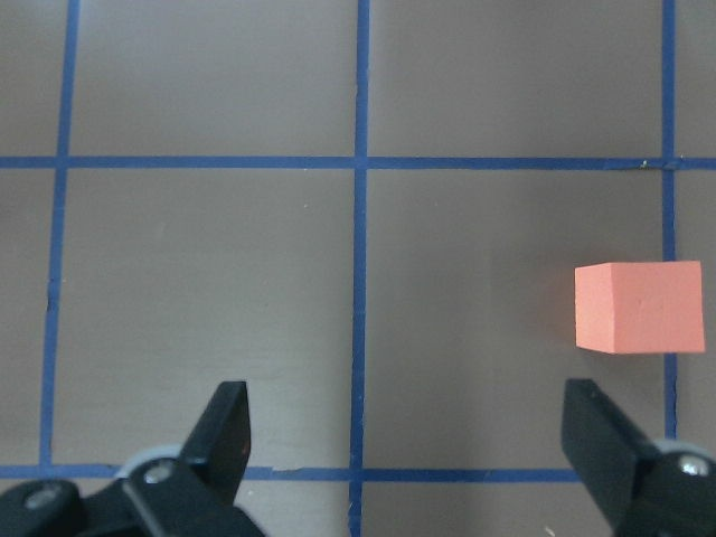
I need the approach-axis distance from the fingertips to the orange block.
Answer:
18.5 centimeters
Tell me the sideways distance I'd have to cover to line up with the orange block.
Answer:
15.8 centimeters to the right
